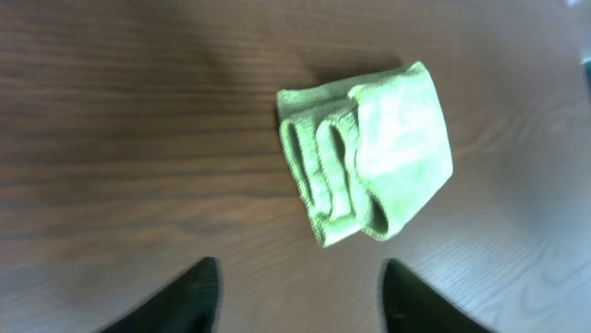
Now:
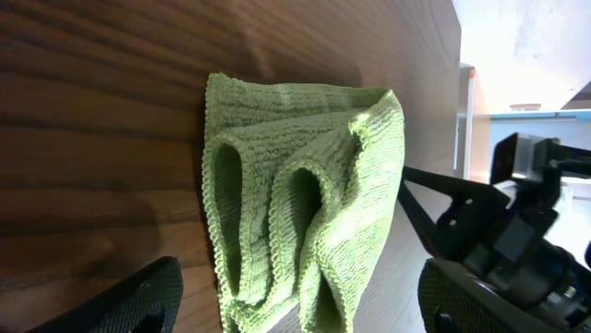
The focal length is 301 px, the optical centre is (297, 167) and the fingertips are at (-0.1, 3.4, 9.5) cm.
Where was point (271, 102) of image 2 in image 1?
[315, 97]
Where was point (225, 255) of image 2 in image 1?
[304, 186]
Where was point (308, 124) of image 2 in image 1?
[342, 102]
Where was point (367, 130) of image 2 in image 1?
[360, 93]
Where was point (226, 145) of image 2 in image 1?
[290, 124]
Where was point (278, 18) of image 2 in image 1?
[313, 47]
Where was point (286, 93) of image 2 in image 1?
[326, 89]
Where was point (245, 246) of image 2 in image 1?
[309, 175]
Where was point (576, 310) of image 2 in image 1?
out of view
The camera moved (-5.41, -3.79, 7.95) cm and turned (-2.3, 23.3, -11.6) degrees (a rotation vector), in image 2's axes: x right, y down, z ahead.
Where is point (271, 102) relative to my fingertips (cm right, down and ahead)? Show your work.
Match in image 1: (315, 97)
Lens distortion: small
Without the rotation = (315, 97) rotated by (2.3, -23.3, 11.6) degrees = (205, 73)
Disparity in x = 205 - 271 = -66 px
Pixels from centre = 205 - 297 = -92 px
Depth = (focal length · move right - pixels from centre · move ahead) / disparity = (301 · (-5.41) - (-92) · 7.95) / (-66) = (-1628.41 - (-731.4)) / (-66) = -897.01 / (-66) = 13.6 cm
Right of the camera = (x - centre x) · depth / focal length = (271 - 297) · 13.6 / 301 = -1.2 cm
Down from the camera = (y - centre y) · depth / focal length = (102 - 167) · 13.6 / 301 = -2.9 cm
From the fingertips = (right, down, depth) - fingertips = (-1.2, -2.9, 13.6) - (-0.1, 3.4, 9.5) = (-1.1, -6.3, 4.1) cm
Would the fingertips close on that exact spot? no
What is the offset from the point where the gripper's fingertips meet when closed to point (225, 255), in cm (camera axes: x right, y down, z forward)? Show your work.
Match in image 1: (304, 186)
Lens distortion: small
Without the rotation = (304, 186) rotated by (2.3, -23.3, 11.6) degrees = (173, 163)
Disparity in y = 163 - 255 = -92 px
Pixels from centre = 163 - 167 = -4 px
Depth = (focal length · move down - pixels from centre · move ahead) / disparity = (301 · (-3.79) - (-4) · 7.95) / (-92) = (-1140.79 - (-31.8)) / (-92) = -1108.99 / (-92) = 12.1 cm
Right of the camera = (x - centre x) · depth / focal length = (225 - 297) · 12.1 / 301 = -2.9 cm
Down from the camera = (y - centre y) · depth / focal length = (255 - 167) · 12.1 / 301 = 3.5 cm
From the fingertips = (right, down, depth) - fingertips = (-2.9, 3.5, 12.1) - (-0.1, 3.4, 9.5) = (-2.8, 0.1, 2.6) cm
Would the fingertips close on that exact spot? no
